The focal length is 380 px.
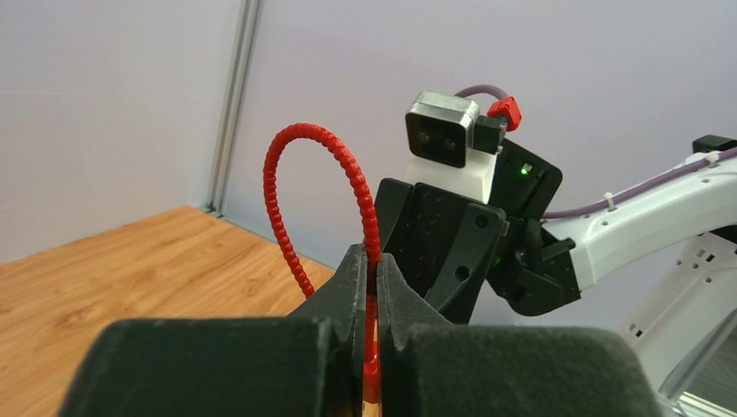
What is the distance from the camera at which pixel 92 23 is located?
50.0 cm

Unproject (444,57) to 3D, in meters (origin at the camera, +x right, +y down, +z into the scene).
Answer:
(0.127, -0.284, 0.686)

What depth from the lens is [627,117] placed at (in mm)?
628

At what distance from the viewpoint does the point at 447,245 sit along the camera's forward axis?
0.24 metres

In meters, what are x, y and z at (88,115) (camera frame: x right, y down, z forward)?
(-0.419, -0.141, 0.541)

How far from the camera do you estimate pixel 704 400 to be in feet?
2.37

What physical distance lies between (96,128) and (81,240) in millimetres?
185

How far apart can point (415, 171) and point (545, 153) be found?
1.670 feet

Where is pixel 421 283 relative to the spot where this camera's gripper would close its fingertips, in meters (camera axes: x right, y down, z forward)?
(0.031, 0.028, 0.097)

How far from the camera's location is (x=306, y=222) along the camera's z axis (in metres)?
0.86

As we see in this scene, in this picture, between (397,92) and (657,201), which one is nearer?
(657,201)

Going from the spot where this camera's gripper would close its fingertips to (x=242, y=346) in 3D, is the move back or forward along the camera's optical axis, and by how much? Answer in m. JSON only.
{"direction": "back", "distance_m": 0.116}

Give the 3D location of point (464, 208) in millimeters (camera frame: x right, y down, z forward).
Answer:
(56, -3, 236)

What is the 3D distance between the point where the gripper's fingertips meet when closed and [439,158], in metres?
0.12

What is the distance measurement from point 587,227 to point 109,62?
657 mm

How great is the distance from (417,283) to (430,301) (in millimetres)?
39

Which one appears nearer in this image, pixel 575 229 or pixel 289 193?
pixel 575 229

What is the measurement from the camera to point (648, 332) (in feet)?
1.29

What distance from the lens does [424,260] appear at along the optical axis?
0.25 m

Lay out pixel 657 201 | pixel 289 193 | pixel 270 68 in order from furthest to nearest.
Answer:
pixel 289 193 → pixel 270 68 → pixel 657 201

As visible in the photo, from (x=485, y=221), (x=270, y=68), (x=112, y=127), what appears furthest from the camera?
(x=270, y=68)

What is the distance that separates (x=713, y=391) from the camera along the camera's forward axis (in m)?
0.72

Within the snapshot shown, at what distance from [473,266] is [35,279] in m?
0.59

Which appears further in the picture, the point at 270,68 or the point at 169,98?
the point at 270,68

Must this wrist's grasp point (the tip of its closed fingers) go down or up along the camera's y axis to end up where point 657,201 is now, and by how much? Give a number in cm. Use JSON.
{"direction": "up", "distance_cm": 2.8}

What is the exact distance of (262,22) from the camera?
0.76 metres

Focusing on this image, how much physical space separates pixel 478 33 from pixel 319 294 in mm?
685
